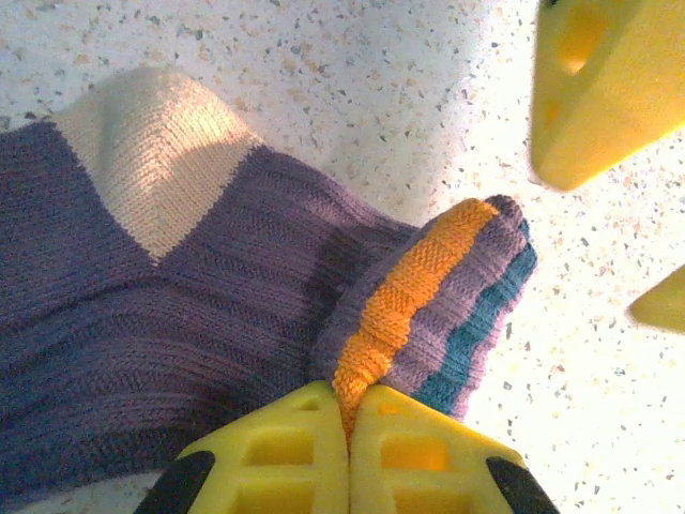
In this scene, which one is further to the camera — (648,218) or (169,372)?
(648,218)

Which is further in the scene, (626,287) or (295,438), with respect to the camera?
(626,287)

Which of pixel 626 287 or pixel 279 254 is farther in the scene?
pixel 626 287

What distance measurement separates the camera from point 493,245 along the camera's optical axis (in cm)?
8.6

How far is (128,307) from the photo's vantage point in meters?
0.09

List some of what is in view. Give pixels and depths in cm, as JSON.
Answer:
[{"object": "socks", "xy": [183, 301], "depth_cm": 9.2}]

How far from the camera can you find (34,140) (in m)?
0.09

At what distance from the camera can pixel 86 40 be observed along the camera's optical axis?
0.352 feet

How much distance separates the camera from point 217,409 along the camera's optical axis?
3.59 inches

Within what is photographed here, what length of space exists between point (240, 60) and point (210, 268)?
64 mm

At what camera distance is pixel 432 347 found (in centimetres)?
8.7

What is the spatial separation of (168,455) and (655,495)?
16.8 centimetres

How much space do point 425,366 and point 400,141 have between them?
76 millimetres

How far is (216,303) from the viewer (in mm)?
94

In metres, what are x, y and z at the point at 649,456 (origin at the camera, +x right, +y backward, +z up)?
(0.112, -0.150, -0.073)

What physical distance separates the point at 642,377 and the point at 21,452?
18.9 centimetres

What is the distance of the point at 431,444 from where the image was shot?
0.07 metres

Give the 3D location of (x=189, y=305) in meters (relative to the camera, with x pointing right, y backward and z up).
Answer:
(-0.034, -0.092, -0.011)
